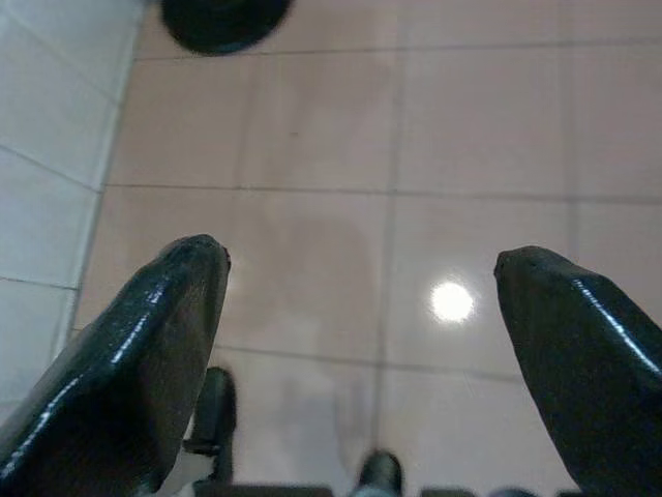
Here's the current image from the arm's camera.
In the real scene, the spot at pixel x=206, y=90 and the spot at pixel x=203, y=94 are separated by 11 millimetres, point to point.
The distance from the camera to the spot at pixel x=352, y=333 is 664 millimetres.
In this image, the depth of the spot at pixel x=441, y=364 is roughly 629 millimetres.
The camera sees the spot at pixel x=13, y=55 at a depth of 642 millimetres.
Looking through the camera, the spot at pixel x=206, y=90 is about 849 millimetres away.
